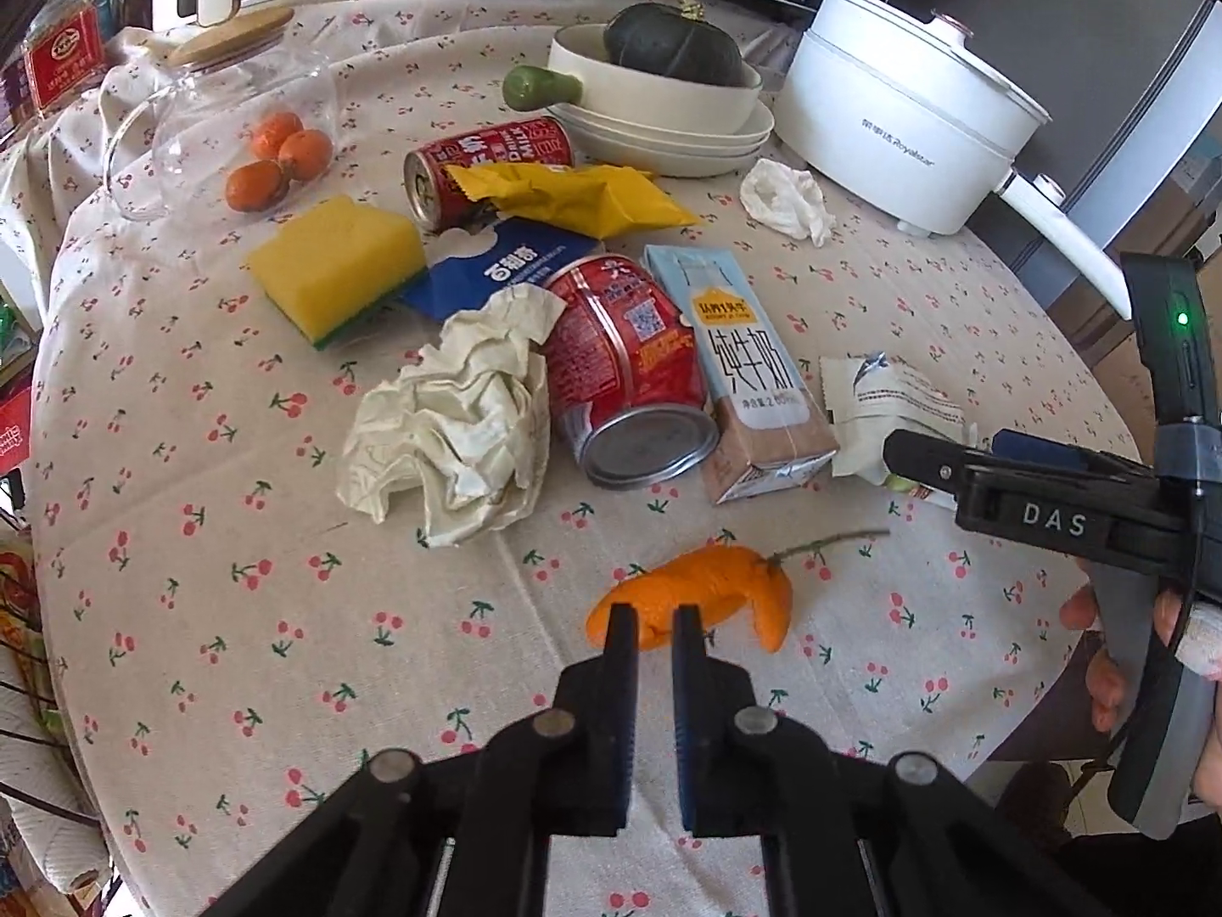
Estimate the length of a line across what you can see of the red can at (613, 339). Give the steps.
True span ~ 9.1 cm
Edge pixels: (592, 257), (650, 481)
Apparent span = sqrt((650 - 592)**2 + (481 - 257)**2) = 231 px
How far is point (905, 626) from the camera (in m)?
0.204
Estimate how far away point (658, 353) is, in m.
0.178
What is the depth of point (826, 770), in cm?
6.6
